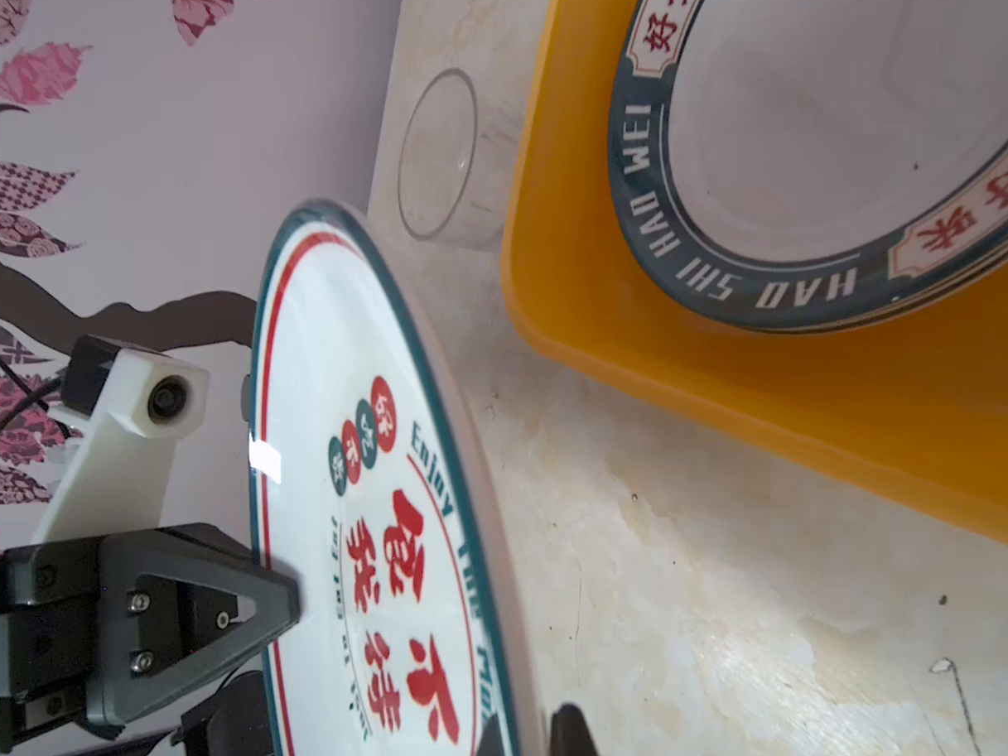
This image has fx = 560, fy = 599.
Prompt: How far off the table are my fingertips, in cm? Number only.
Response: 17.2

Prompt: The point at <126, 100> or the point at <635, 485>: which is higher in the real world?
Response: point at <126, 100>

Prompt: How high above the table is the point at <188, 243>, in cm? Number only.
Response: 14.6

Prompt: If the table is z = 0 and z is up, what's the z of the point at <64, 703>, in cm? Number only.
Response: 22.9

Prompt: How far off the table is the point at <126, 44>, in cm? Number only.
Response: 20.8

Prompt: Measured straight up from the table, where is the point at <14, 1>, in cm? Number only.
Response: 28.2

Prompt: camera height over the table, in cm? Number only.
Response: 23.5

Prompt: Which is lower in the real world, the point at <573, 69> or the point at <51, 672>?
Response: point at <573, 69>

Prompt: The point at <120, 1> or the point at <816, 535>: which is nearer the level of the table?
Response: point at <816, 535>

